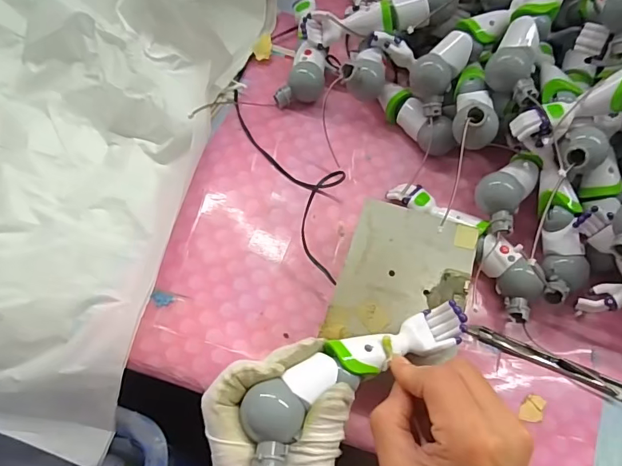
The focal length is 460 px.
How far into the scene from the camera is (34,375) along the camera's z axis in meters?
0.353

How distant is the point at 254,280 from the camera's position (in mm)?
379

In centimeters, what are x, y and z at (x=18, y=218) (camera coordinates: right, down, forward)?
(-24.3, -1.1, 39.6)

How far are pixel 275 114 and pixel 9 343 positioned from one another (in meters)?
0.304

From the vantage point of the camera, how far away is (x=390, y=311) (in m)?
0.313

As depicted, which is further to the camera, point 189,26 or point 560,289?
point 189,26

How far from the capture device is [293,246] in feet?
1.302

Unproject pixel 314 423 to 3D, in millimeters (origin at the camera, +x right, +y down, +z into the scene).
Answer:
(2, 107, 250)

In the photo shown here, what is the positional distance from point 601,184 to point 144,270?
0.380 meters

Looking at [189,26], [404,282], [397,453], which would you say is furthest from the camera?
[189,26]

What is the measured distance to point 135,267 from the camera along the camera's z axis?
37.5 cm

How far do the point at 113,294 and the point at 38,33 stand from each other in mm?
280

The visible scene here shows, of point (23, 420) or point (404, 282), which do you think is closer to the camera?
point (404, 282)

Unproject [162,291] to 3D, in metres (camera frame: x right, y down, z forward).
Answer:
(-0.118, 0.048, 0.372)

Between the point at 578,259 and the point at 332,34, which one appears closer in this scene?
the point at 578,259

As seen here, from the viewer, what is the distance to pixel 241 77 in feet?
1.637

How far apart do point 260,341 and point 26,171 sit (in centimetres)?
26.2

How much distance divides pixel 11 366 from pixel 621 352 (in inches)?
18.86

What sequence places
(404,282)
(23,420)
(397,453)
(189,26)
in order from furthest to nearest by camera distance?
1. (189,26)
2. (23,420)
3. (404,282)
4. (397,453)

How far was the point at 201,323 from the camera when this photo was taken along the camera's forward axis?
1.183 ft

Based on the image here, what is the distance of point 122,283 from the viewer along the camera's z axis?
0.371m

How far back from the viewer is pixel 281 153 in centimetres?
44.4

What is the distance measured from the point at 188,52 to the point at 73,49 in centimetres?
11.5
